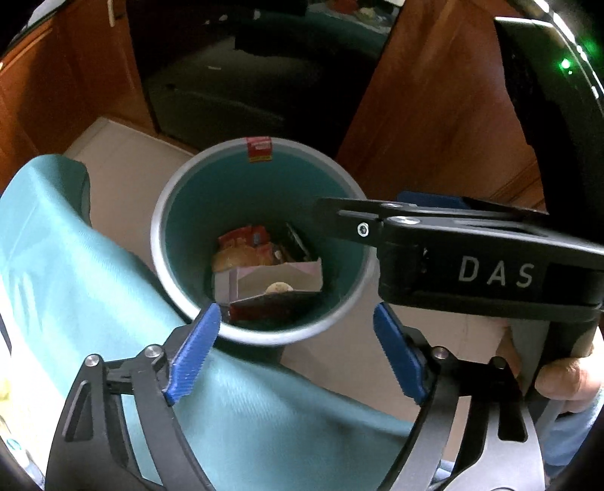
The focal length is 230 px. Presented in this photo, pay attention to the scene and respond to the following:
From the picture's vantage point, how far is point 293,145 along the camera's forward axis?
0.27m

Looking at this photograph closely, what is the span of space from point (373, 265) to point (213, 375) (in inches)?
6.92

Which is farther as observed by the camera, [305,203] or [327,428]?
[305,203]

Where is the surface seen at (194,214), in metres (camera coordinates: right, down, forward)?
(-0.131, -0.040, 0.280)

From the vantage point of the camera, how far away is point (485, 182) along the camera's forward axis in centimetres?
29.0

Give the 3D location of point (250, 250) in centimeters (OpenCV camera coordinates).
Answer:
(-8.2, 0.9, 42.6)

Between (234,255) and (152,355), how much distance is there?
34.3cm

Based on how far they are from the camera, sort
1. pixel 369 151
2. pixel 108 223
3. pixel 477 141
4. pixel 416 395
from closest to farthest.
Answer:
pixel 416 395 → pixel 477 141 → pixel 369 151 → pixel 108 223

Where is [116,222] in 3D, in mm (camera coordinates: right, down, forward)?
(-562, -72, 570)

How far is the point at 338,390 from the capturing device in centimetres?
51.4

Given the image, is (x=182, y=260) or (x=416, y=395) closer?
(x=416, y=395)

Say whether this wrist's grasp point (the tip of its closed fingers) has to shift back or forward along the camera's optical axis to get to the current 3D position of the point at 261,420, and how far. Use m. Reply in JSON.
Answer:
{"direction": "back", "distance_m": 0.022}

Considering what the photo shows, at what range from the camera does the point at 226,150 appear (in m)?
0.25

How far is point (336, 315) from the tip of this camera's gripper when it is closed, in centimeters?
7.9

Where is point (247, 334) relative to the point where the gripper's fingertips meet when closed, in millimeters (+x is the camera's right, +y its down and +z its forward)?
(-38, 37, 43)

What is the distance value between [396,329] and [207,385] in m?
0.11

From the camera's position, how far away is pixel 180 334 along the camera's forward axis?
8.5cm

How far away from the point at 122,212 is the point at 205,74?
493mm

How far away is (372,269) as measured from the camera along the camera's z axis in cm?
22.0

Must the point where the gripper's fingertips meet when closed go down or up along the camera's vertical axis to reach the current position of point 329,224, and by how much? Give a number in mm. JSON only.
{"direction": "up", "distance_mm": 45}

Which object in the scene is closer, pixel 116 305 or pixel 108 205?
pixel 116 305

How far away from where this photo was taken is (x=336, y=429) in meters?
0.12

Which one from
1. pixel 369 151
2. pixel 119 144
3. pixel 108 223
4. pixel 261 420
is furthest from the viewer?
pixel 119 144

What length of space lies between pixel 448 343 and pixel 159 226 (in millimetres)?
789

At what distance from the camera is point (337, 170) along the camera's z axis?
0.27 meters

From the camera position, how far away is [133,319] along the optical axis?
118 millimetres

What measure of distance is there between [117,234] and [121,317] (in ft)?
2.05
